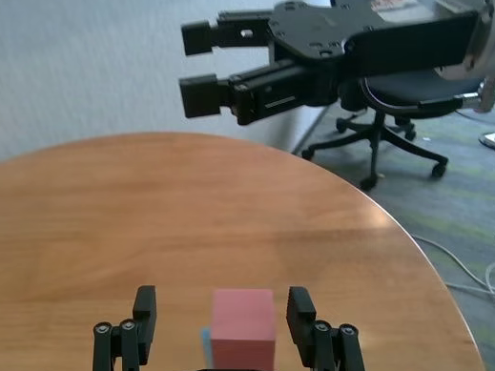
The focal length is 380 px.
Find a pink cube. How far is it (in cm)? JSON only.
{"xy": [243, 325], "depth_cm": 17.3}
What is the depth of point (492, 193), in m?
1.55
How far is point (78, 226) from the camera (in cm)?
38.9
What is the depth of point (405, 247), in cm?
32.6
